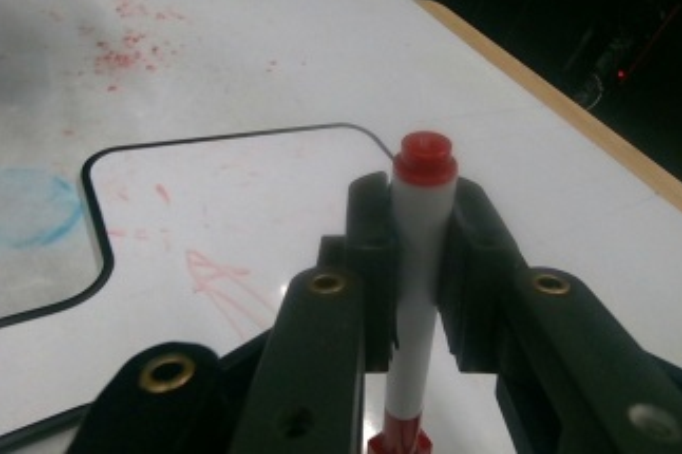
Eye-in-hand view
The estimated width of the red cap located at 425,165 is 1.0 cm.
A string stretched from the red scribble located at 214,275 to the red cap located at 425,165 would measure 12.7 cm.
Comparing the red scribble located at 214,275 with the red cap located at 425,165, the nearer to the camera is the red cap.
